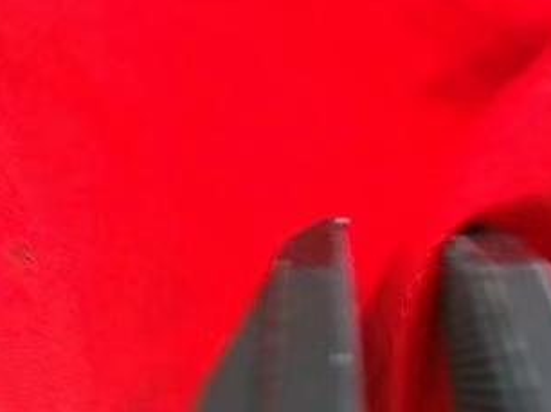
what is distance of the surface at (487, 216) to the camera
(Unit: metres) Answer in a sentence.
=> Along the camera's viewing axis, the surface at (487, 216) is 0.085m out.
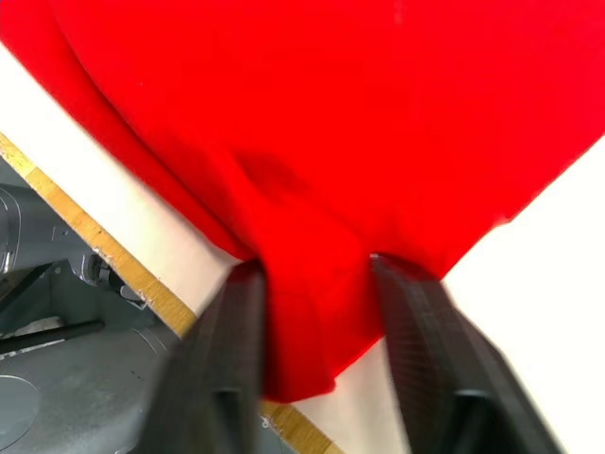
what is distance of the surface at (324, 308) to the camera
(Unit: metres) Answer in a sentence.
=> Along the camera's viewing axis, the surface at (324, 308) is 0.093m out.
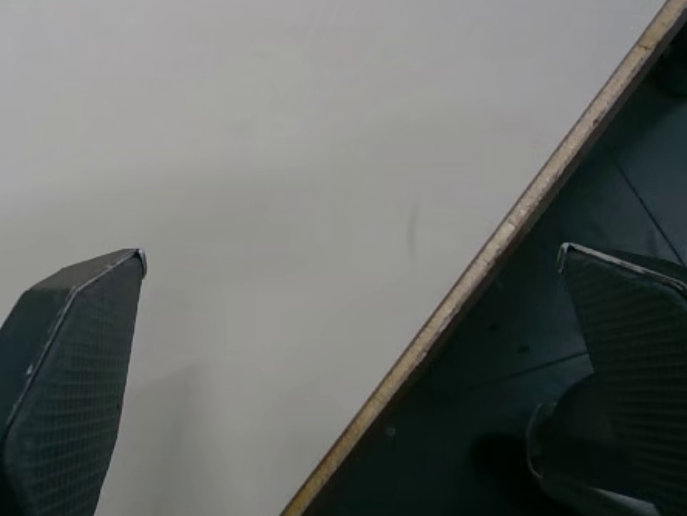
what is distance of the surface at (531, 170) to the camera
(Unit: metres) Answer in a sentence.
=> Along the camera's viewing axis, the surface at (531, 170) is 0.139m out.
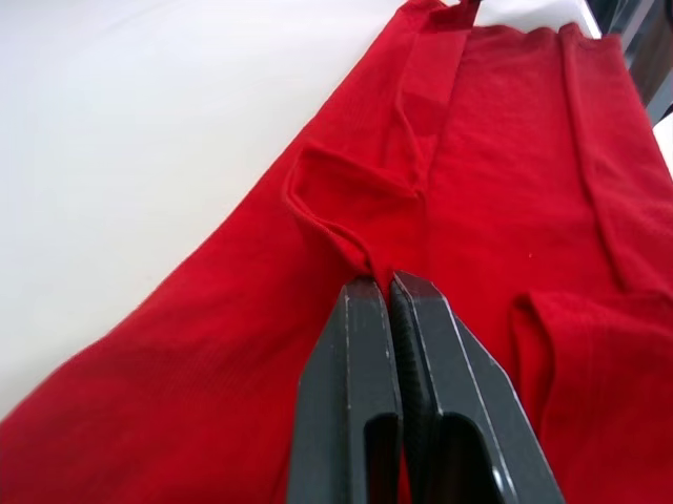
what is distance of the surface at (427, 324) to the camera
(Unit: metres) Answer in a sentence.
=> Along the camera's viewing axis, the surface at (427, 324) is 0.069m out.
